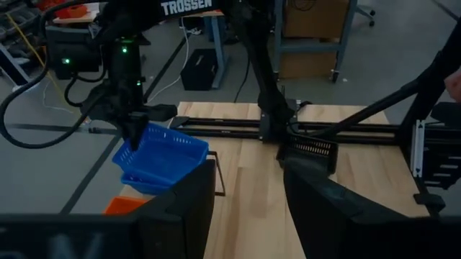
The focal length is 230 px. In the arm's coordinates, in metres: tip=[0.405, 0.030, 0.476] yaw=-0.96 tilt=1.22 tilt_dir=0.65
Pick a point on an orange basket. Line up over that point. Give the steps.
Orange basket: at (124, 204)
Where the gripper would land: below the image
Offset right in the image ~ -0.232 m
Offset up in the image ~ 0.159 m
Image right, in the arm's axes = (cos(yaw), sin(yaw)) = (cos(-0.96), sin(-0.96)) = (0.574, -0.819)
Image up, in the arm's axes = (-sin(yaw), cos(yaw)) = (0.819, 0.574)
Move = offset right * image right + offset up * image up = -0.232 * (0.574, -0.819) + 0.159 * (0.819, 0.574) = (-0.003, 0.281) m
Target = tip + move = (0.405, 0.030) + (-0.003, 0.281) = (0.402, 0.311) m
Length of the move = sqrt((-0.003)**2 + 0.281**2) = 0.281 m
Lined up to begin with (within 0.02 m)? 0.281 >= 0.02, so no
